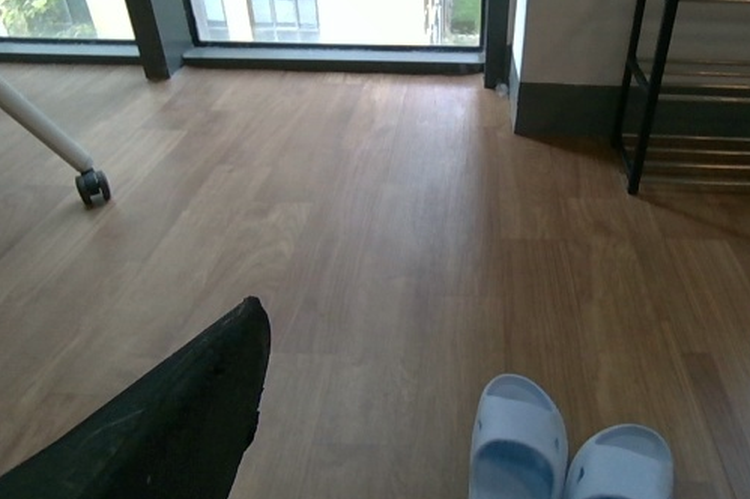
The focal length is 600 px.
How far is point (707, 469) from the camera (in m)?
0.609
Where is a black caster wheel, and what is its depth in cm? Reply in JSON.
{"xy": [90, 184], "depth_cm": 99.2}
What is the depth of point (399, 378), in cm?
70.1
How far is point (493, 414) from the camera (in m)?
0.604
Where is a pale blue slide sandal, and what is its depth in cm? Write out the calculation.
Position in the image: (519, 444)
Opposite edges: (470, 458), (566, 466)
Span in the image = √((566 − 470)² + (466 − 458)²) = 96 px
Real span ≈ 9.3 cm
Depth = focal length × real span / span in the image = 600 × 9.3 / 96 = 58.1 cm
